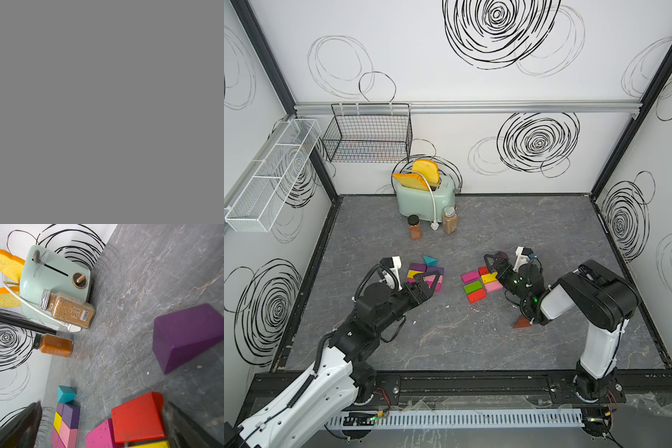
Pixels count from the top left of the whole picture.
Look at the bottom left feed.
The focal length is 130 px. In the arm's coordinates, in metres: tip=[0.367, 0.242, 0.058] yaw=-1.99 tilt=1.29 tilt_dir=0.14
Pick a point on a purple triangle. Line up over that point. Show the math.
Purple triangle: at (187, 335)
Where the gripper would land: (139, 408)
Gap right in the picture: about 0.056 m
Gap up in the picture: about 0.040 m
Picture right, in the arm's axes = (cos(yaw), sin(yaw)) = (cos(-1.99), sin(-1.99)) = (-0.407, -0.913)
Picture up, in the arm's axes = (-sin(yaw), cos(yaw)) = (0.913, -0.407)
Move = gap right * picture right + gap up * picture up = 0.056 * (-0.407, -0.913) + 0.040 * (0.913, -0.407) = (0.014, -0.067) m
New position = tip + move = (0.367, 0.242) + (0.014, -0.067) = (0.381, 0.175) m
Distance to move = sqrt(0.014^2 + (-0.067)^2) = 0.068 m
Lined up to begin with (within 0.02 m)? 0.068 >= 0.02, so no
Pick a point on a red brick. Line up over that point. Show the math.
Red brick: at (138, 417)
Where the gripper would land: (139, 408)
Gap right in the picture: about -0.003 m
Gap up in the picture: about -0.007 m
Picture right, in the arm's axes = (cos(yaw), sin(yaw)) = (cos(-1.99), sin(-1.99)) = (-0.407, -0.913)
Picture up, in the arm's axes = (-sin(yaw), cos(yaw)) = (0.913, -0.407)
Move = gap right * picture right + gap up * picture up = -0.003 * (-0.407, -0.913) + (-0.007) * (0.913, -0.407) = (-0.005, 0.006) m
New position = tip + move = (0.367, 0.242) + (-0.005, 0.006) = (0.362, 0.248) m
Distance to move = sqrt((-0.005)^2 + 0.006^2) = 0.008 m
Lined up to begin with (within 0.02 m)? 0.008 < 0.02, so yes
